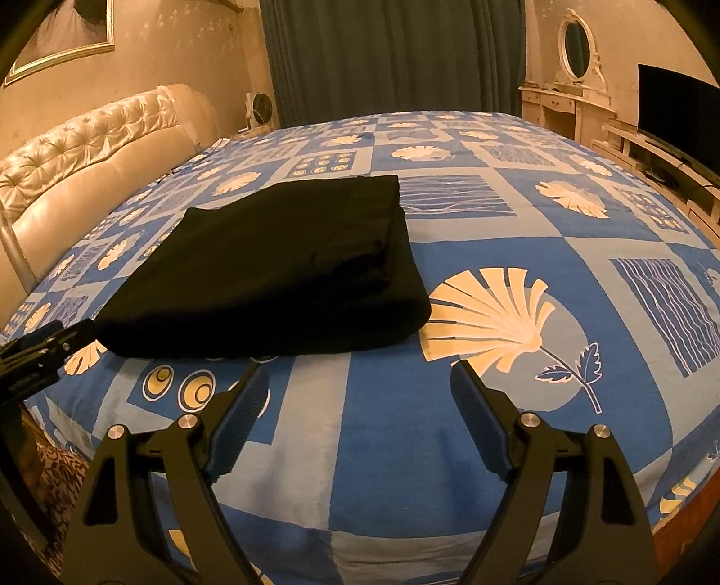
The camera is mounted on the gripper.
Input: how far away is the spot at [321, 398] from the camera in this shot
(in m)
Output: approx. 0.16m
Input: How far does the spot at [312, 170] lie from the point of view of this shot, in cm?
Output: approx. 55cm
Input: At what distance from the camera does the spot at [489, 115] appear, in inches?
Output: approx. 45in
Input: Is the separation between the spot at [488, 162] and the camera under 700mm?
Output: yes
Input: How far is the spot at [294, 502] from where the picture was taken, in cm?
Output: approx. 11cm
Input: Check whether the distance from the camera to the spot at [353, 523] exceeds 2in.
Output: yes
